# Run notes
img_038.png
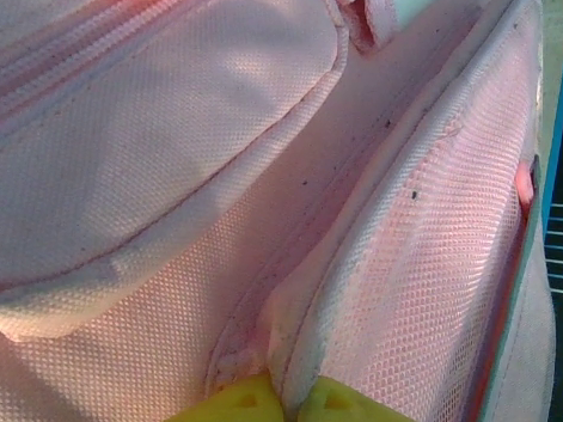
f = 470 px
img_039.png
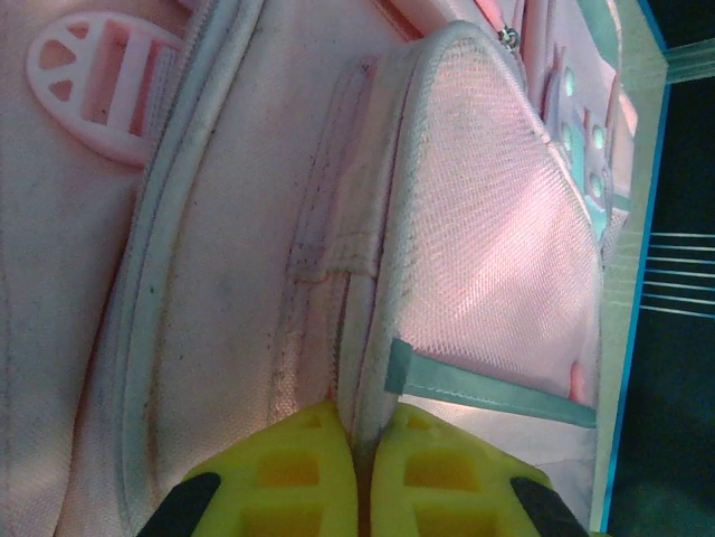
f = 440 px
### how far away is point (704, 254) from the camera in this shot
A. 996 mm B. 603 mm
B

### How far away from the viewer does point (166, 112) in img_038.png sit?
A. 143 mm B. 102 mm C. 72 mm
B

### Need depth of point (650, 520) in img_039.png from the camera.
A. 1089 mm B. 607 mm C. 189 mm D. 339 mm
B

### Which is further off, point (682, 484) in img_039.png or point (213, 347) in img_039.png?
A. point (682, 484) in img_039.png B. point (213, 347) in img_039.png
A

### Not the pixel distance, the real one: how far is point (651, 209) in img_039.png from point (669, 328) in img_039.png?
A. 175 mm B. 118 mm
A

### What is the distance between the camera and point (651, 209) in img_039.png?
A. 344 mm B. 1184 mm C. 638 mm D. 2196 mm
C

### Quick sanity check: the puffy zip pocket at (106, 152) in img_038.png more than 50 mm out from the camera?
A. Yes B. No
A

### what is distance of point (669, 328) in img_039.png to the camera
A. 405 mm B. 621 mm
B

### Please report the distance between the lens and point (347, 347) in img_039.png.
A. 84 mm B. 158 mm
A

